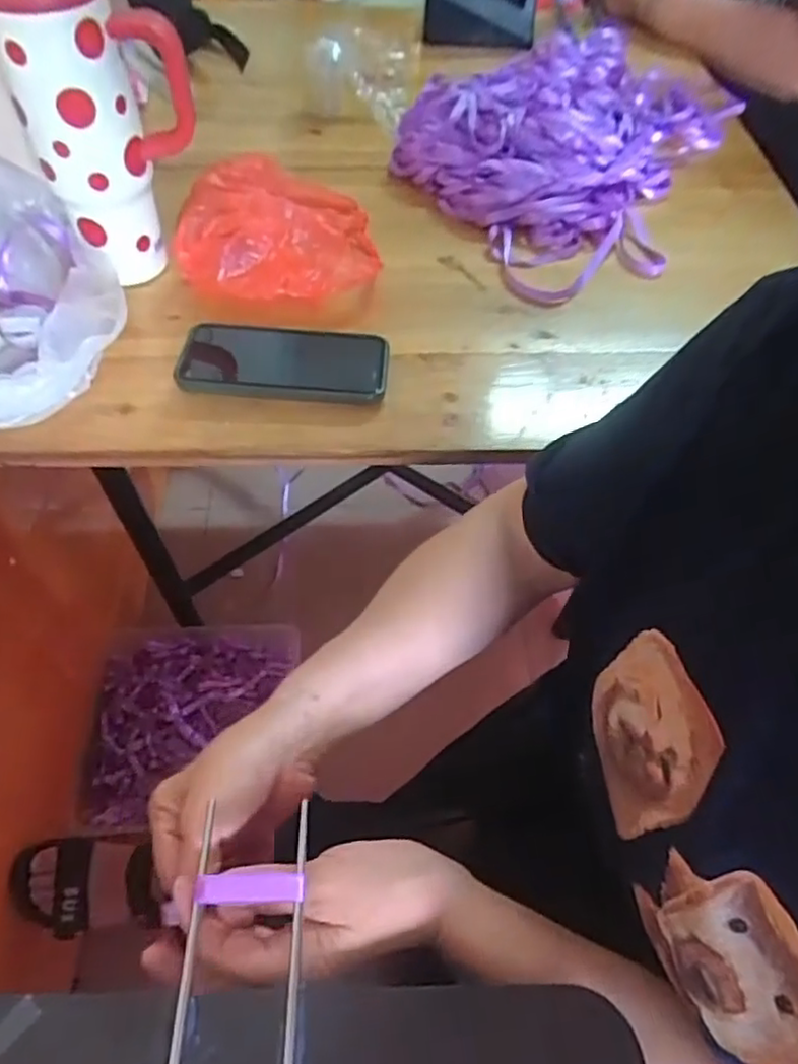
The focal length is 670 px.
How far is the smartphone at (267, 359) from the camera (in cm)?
53.4
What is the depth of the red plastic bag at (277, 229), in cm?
61.4
